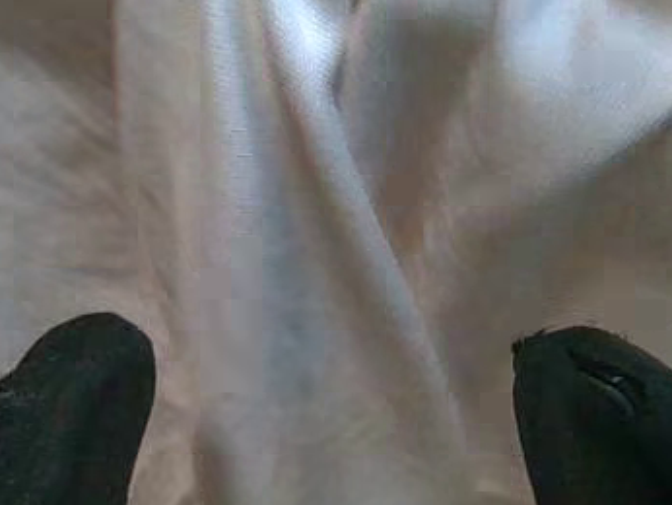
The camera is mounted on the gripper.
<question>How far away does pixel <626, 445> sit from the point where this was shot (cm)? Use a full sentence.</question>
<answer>The z-distance from the camera to pixel <626, 445> is 7.7cm.</answer>
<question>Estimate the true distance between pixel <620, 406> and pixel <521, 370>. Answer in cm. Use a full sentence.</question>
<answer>Going straight from pixel <620, 406> to pixel <521, 370> covers 2.9cm.</answer>
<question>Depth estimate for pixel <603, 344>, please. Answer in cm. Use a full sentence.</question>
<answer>From the lens, pixel <603, 344> is about 9.3cm away.</answer>
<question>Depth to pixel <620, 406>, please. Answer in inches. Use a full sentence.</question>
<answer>From the lens, pixel <620, 406> is about 3.1in away.</answer>
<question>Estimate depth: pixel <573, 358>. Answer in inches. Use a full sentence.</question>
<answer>Pixel <573, 358> sits 3.5in from the camera.</answer>
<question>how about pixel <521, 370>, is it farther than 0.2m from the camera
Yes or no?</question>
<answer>no</answer>
